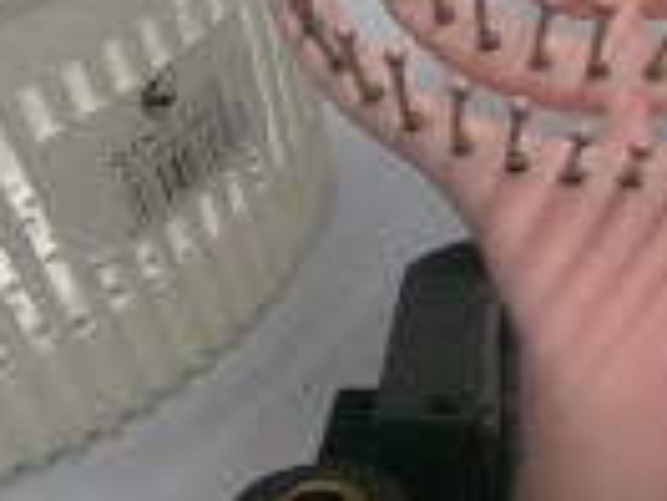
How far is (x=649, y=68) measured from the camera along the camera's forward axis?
85mm

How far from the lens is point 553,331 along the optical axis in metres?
0.086

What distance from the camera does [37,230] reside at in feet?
0.700

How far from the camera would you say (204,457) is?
0.765 ft

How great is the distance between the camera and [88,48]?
0.622ft

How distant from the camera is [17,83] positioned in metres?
0.184

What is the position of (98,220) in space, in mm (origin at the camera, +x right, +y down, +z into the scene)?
(-40, -5, 205)

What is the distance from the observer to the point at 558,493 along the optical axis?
8.6 cm

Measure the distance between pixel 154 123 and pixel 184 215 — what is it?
22 millimetres

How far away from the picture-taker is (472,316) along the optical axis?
88 mm

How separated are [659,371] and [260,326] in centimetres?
18.0

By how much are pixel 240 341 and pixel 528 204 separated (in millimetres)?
175

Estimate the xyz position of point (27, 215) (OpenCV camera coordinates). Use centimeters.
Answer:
(-6.1, -0.7, 23.7)

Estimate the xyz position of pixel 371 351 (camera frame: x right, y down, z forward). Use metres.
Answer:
(0.009, 0.022, 0.246)

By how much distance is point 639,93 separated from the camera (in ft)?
0.280
